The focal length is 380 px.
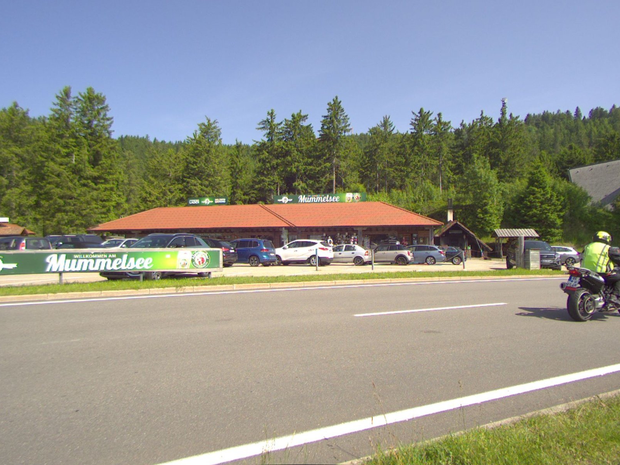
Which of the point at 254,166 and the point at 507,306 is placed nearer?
the point at 507,306

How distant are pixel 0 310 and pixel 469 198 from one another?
5295 centimetres

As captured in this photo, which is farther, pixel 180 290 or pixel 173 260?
pixel 173 260

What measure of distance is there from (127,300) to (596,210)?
1970 inches

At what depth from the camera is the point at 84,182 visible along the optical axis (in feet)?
161

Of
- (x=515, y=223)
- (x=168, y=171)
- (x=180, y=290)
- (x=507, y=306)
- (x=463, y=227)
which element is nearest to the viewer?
(x=507, y=306)

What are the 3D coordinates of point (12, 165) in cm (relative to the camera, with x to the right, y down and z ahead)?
(-3900, -840, 4965)

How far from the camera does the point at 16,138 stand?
50.8m

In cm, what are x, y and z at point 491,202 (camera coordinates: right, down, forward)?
(2018, -320, 4263)

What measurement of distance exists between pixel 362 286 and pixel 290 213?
32690mm

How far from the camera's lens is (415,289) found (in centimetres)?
1023

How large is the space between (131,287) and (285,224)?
30533mm

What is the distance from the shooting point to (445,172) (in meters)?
74.9

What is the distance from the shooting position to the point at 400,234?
41254 mm

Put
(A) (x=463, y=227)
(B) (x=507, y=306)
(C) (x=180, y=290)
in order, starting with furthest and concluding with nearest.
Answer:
(A) (x=463, y=227), (C) (x=180, y=290), (B) (x=507, y=306)

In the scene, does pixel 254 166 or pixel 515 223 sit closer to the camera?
pixel 515 223

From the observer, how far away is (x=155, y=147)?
78663mm

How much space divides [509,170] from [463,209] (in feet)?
124

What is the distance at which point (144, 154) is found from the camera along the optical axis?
253 feet

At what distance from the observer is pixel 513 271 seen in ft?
49.0

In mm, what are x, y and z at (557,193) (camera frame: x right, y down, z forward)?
(26050, -3973, 40443)

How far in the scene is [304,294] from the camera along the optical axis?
900cm

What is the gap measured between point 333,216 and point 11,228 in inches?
1382
